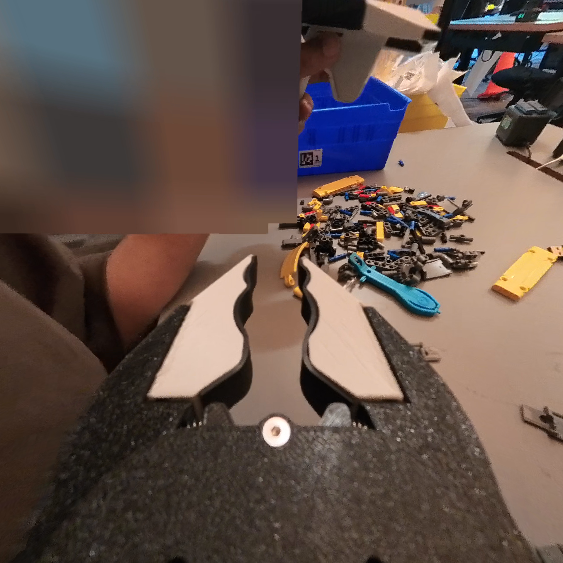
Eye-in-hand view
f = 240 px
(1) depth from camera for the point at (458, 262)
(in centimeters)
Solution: It's about 25.7 cm away.
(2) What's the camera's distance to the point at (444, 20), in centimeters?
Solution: Estimated at 102.3 cm.
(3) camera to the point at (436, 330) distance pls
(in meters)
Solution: About 0.217 m.
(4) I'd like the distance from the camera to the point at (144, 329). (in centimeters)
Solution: 25.3 cm from the camera.
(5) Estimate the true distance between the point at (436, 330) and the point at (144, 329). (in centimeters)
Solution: Estimated: 29.1 cm.
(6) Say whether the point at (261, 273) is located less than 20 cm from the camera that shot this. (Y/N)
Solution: N
